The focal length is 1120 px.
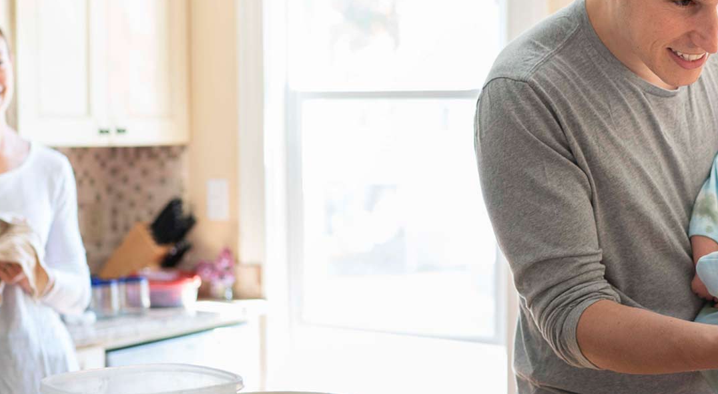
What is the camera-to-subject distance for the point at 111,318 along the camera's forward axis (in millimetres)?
3587

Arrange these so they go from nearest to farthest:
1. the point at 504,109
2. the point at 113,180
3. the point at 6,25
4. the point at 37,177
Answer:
the point at 504,109
the point at 37,177
the point at 6,25
the point at 113,180

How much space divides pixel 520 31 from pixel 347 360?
1.38 m

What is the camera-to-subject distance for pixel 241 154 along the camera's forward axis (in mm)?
4113

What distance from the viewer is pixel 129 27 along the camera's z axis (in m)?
3.98

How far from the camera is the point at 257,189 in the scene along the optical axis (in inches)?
161

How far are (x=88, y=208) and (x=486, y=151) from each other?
292 cm

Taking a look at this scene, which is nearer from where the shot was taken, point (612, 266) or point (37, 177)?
point (612, 266)

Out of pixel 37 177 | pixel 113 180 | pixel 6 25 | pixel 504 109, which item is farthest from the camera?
pixel 113 180

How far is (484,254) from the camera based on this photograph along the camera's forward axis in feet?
12.3

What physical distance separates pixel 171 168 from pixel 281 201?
1.57ft

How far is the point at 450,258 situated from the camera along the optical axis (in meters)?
3.82

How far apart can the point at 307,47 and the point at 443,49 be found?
1.84 ft

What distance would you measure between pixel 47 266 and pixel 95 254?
4.54ft

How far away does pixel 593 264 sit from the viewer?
5.04ft

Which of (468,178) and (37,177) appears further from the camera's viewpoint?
(468,178)

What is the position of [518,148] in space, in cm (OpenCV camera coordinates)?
(22, -7, 158)

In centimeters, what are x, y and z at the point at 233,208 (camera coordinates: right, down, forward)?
(-45, 4, 418)

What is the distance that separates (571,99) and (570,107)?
1cm

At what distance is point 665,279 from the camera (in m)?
1.63

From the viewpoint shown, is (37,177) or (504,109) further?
(37,177)

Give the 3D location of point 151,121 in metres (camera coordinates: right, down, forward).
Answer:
(-0.73, -0.26, 4.09)

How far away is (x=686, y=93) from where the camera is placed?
1.71m
